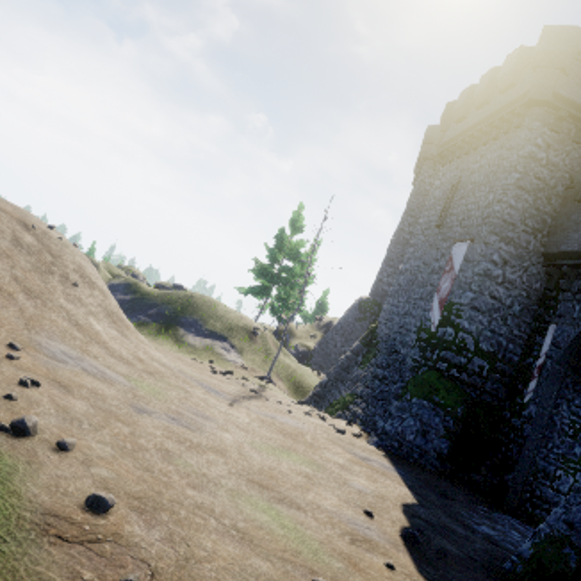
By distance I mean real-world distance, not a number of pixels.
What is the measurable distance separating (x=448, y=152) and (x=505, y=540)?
20.8 meters

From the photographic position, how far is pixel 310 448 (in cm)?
1446

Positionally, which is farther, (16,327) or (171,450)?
(16,327)

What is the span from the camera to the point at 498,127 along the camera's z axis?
2397cm

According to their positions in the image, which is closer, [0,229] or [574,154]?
[0,229]

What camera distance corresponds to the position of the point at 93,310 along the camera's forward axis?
1580 cm

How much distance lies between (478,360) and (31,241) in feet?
50.1

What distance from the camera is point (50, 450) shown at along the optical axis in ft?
24.2

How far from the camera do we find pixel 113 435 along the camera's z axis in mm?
8774

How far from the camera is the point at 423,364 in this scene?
22202 mm

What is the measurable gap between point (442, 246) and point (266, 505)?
18.5 m

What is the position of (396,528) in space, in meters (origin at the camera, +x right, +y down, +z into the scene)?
(1.90, 4.06, 10.91)

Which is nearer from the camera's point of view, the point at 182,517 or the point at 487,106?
the point at 182,517

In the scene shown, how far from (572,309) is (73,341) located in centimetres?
1540

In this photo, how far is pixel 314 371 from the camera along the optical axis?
141ft

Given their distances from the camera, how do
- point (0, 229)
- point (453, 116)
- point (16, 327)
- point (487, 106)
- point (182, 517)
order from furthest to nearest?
point (453, 116)
point (487, 106)
point (0, 229)
point (16, 327)
point (182, 517)

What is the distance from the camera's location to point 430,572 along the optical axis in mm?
9362

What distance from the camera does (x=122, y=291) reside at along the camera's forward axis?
3435 centimetres

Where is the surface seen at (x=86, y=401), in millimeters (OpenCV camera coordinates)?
(-3248, 1683, 9760)

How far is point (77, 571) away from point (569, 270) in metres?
18.4

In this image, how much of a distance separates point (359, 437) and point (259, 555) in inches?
539

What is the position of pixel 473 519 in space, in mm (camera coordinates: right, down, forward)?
(4528, 5454, 15075)

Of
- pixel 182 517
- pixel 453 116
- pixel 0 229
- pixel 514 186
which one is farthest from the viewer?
pixel 453 116
